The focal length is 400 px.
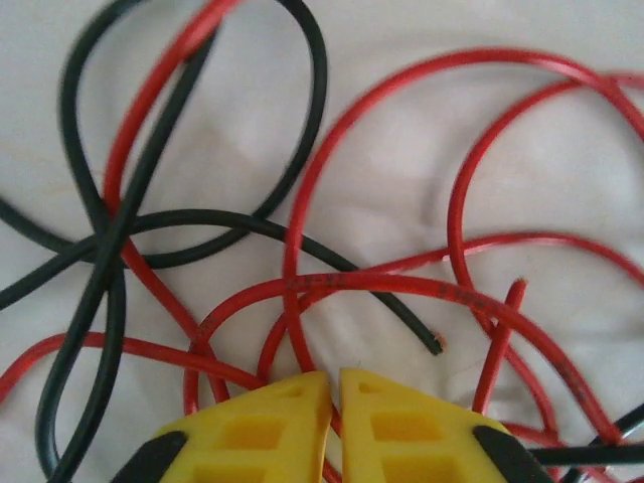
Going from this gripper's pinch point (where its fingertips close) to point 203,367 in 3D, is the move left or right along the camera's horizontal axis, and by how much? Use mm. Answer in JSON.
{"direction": "left", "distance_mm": 27}

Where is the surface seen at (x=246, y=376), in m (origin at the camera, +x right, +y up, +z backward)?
(-0.017, -0.030, -0.086)

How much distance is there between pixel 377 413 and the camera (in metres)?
0.070

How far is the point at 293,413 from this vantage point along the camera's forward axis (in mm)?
70

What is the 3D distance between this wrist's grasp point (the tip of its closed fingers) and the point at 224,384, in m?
0.024

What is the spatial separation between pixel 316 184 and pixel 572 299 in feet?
0.227

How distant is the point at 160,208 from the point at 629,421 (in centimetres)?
12.2

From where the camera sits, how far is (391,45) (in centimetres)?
8.8

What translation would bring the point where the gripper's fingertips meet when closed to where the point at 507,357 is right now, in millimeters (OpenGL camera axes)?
(43, 7, 0)

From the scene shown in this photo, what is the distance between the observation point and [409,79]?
0.280 ft

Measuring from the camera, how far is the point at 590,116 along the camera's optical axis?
93mm

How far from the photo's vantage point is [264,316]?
0.295 feet

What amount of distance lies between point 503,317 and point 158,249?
0.076 metres

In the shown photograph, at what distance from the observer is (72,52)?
3.12 inches

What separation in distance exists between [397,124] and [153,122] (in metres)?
0.053

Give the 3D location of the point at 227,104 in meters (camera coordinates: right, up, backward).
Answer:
(-0.020, 0.030, -0.085)

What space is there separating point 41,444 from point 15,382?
0.047 ft

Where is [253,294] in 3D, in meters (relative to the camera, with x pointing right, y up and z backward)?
(-0.015, -0.011, -0.085)

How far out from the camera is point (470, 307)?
86mm

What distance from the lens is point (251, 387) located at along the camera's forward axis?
87 mm

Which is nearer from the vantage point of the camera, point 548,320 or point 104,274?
point 104,274

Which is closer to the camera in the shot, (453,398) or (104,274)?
(104,274)

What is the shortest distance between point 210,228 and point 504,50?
0.076 metres
